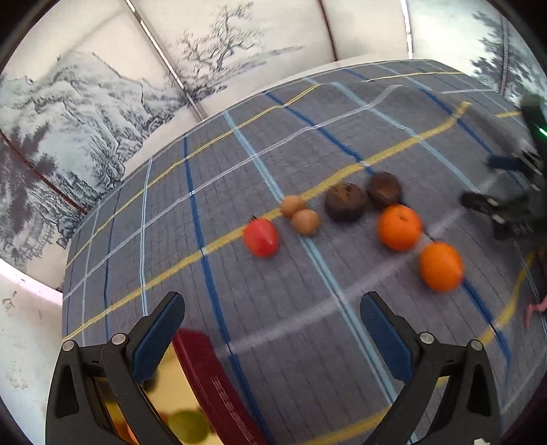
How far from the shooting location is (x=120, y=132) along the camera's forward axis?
0.42 meters

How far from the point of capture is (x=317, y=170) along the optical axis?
0.755 ft

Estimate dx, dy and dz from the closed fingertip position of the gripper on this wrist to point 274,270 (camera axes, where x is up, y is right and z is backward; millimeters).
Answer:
(0, 2, -57)

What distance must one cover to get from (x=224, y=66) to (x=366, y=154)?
1.615ft

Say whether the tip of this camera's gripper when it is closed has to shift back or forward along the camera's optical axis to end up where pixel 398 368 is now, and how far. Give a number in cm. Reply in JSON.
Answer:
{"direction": "back", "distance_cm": 7.4}

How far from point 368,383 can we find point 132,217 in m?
0.41

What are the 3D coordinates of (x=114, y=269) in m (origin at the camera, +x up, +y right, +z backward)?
(-0.062, -0.257, -0.268)

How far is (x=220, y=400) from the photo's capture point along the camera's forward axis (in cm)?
11.4

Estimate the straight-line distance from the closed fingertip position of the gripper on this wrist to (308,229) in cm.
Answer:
7.1

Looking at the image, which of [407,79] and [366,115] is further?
[407,79]

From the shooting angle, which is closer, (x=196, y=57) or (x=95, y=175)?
(x=196, y=57)

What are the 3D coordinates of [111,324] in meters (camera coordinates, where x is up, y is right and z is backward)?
(-0.133, -0.232, -0.216)

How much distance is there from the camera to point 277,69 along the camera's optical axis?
1.618 feet

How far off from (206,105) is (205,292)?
0.54m

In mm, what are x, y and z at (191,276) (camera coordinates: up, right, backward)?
(-48, -87, -213)

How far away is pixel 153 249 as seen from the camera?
255mm

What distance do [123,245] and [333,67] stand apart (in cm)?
61.2

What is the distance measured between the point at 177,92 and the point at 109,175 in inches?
12.43

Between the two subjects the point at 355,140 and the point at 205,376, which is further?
the point at 355,140

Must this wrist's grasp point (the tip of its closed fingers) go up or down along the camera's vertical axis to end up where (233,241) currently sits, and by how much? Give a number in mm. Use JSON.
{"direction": "up", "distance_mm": 25}

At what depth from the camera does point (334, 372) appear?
128 millimetres

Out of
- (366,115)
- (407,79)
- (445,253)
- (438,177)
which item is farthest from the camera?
(407,79)

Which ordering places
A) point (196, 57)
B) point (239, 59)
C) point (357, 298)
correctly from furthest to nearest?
point (239, 59)
point (196, 57)
point (357, 298)

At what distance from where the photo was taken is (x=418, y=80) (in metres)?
0.29

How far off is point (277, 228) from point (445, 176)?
0.20 meters

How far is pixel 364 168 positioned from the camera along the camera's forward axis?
21.1cm

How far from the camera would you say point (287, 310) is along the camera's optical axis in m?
0.17
